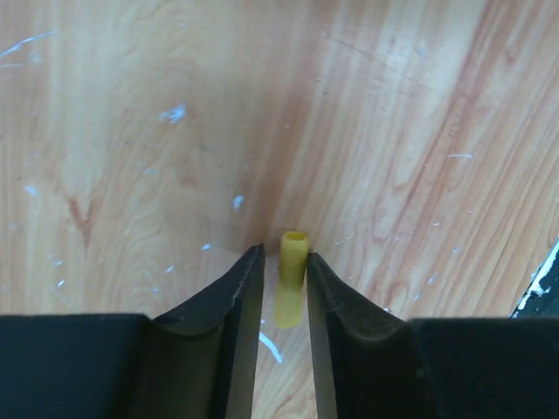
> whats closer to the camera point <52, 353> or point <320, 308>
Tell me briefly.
Between point <52, 353> and point <320, 308>, the one closer to the camera is point <52, 353>.
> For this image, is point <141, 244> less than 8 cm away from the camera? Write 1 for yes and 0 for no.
0
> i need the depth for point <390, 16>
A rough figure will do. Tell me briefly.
From the viewpoint of this photo, point <390, 16> is 12 cm away.
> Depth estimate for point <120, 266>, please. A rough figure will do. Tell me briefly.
Looking through the camera, point <120, 266> is about 16 cm away.
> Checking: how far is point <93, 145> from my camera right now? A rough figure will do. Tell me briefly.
The estimated depth of point <93, 145> from the camera is 14 cm.
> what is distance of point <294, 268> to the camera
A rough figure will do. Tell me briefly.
Looking through the camera, point <294, 268> is about 15 cm away.
